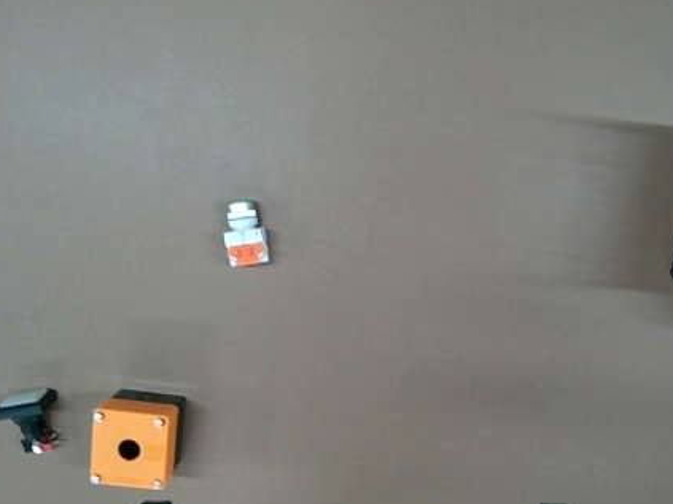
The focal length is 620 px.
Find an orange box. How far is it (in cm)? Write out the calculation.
Location: (137, 426)
Opposite edges: (92, 435), (178, 443)
Size in pixels = √((178 − 92)² + (443 − 435)²) = 86 px
Physical size ≈ 7.9 cm
Distance = focal length × physical size ÷ size in pixels = 620 × 7.9 ÷ 86 = 57.0 cm
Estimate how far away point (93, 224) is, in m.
0.61
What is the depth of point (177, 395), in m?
0.65
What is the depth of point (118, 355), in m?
0.64
